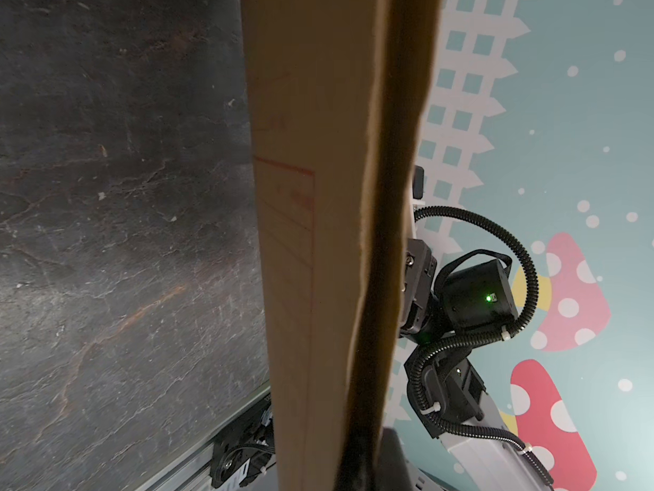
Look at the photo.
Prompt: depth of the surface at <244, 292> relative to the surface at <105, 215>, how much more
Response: 13.9 centimetres

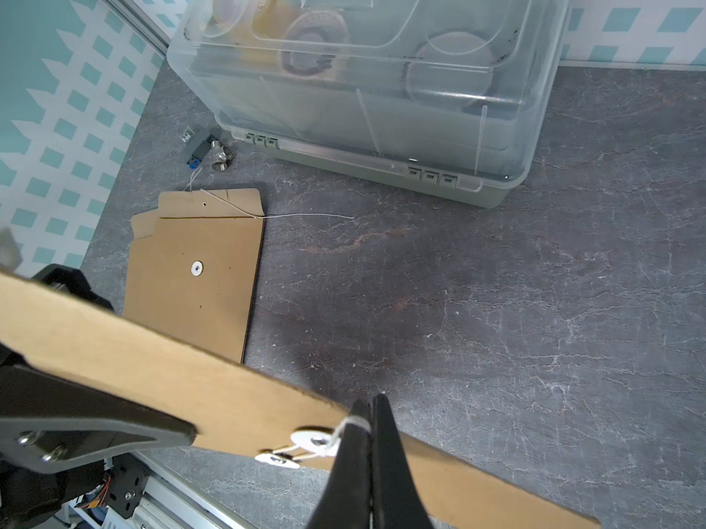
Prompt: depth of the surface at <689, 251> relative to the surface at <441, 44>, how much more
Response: 8.9 centimetres

